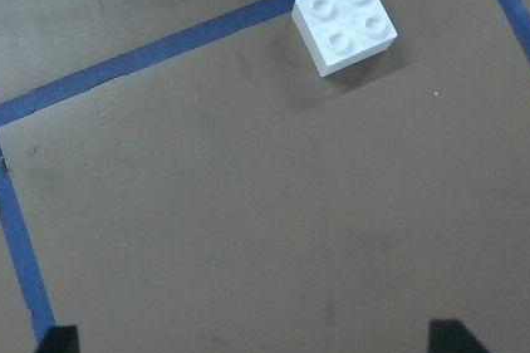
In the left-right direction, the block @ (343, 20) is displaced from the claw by 1.7 in right.
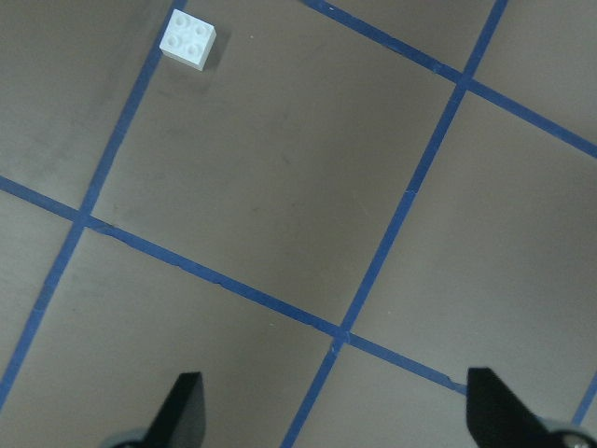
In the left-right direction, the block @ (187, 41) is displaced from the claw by 3.9 in left.
